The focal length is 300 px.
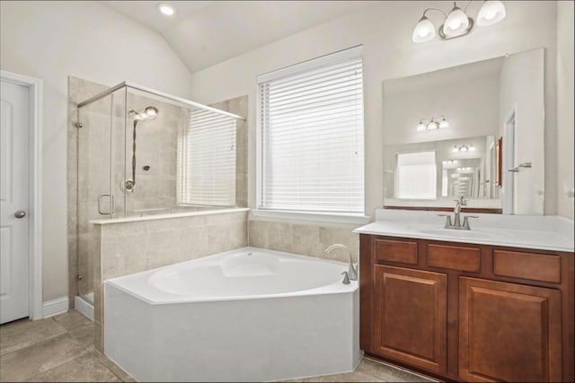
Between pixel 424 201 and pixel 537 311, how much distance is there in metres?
0.97

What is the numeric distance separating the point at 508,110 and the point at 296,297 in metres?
1.84

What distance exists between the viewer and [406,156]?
2.33 m

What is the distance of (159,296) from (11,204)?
5.80ft

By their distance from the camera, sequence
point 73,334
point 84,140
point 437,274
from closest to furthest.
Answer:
point 437,274
point 73,334
point 84,140

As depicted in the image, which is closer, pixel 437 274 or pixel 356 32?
pixel 437 274

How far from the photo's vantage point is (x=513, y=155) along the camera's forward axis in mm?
1956

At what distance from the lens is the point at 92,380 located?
1.74m

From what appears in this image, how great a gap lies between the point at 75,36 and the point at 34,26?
30 centimetres

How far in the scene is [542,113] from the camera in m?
1.87

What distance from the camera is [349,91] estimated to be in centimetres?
264

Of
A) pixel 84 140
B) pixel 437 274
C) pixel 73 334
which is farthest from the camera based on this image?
pixel 84 140

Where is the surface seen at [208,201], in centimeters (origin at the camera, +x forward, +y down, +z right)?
(299, 10, -79)

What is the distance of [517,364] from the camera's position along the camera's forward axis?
1.50 metres

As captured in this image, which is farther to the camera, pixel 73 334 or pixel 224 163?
pixel 224 163

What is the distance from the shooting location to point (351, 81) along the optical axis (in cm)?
264

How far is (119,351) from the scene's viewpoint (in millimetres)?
1888

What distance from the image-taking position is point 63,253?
270cm

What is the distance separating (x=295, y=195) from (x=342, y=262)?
0.83m

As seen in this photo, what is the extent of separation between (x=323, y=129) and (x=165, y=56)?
2156 mm

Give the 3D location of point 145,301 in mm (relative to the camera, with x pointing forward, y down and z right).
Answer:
(1699, 631, -813)

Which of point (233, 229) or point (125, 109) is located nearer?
point (125, 109)

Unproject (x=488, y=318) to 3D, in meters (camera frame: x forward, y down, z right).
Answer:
(1.57, 0.67, 1.06)
